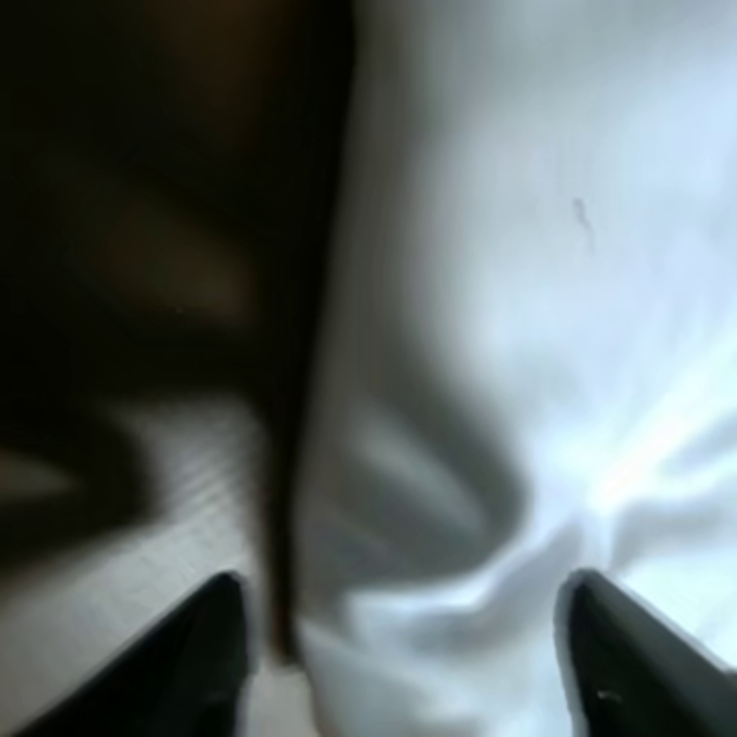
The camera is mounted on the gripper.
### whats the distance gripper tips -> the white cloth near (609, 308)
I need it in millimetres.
81 mm

